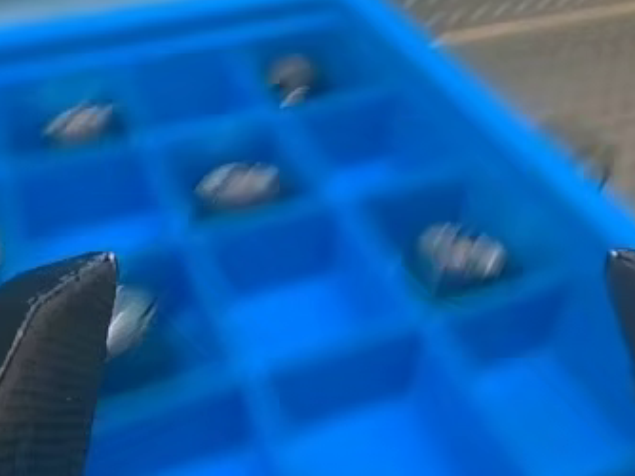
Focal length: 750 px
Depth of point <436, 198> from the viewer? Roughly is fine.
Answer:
10 inches
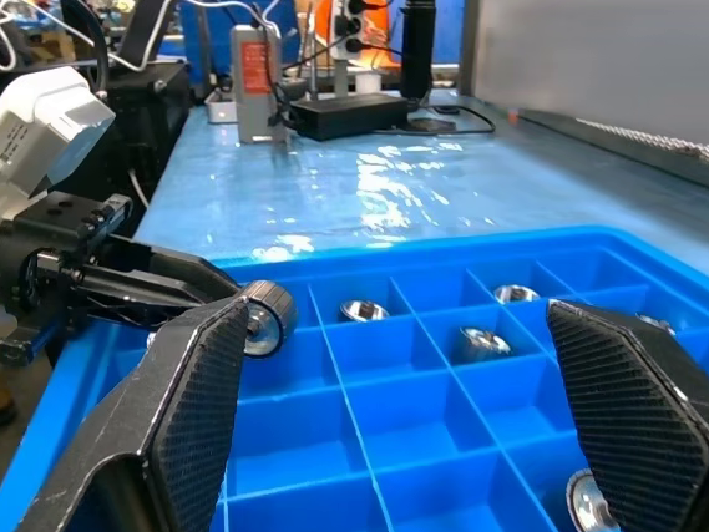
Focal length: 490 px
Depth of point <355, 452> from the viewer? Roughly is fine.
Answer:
8 inches
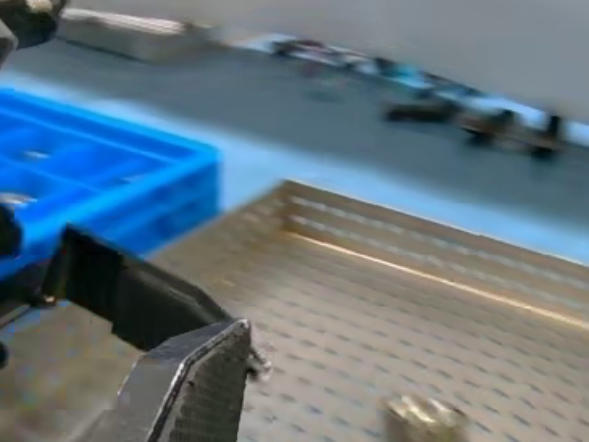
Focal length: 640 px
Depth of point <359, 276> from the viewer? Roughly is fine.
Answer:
16 inches
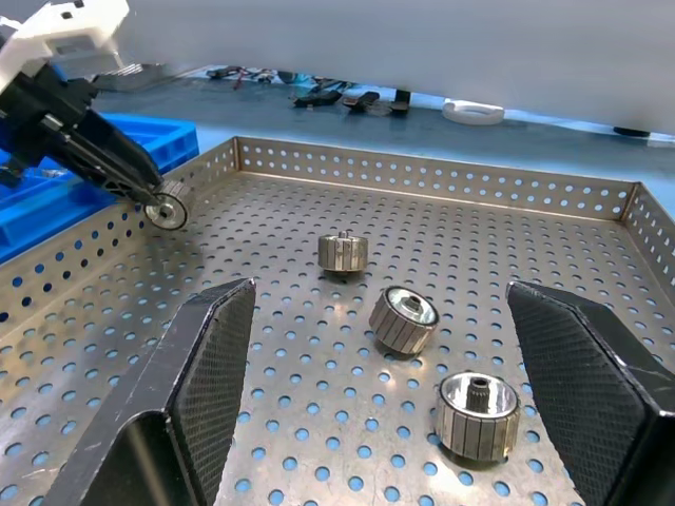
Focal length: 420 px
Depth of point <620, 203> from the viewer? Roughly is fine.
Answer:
15 inches
